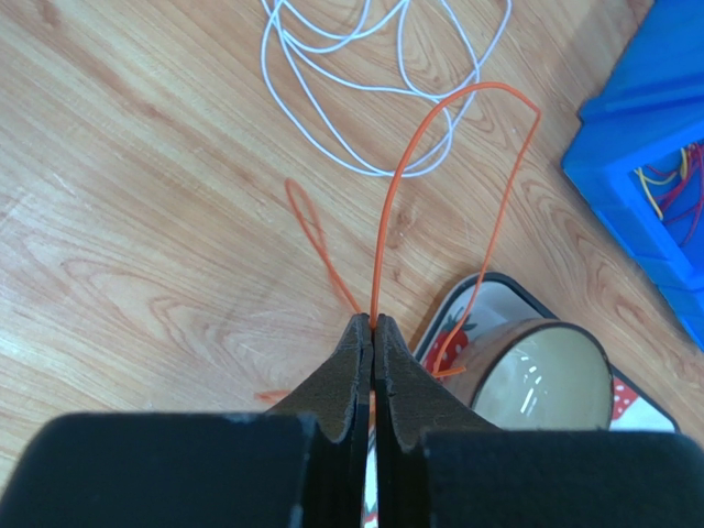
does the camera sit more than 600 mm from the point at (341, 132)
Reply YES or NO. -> NO
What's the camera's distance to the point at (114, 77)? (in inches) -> 9.2 in
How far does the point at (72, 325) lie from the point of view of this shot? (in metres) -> 0.237 m
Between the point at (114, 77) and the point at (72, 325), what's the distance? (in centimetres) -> 12.2 cm
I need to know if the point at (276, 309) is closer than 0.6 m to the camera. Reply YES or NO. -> YES
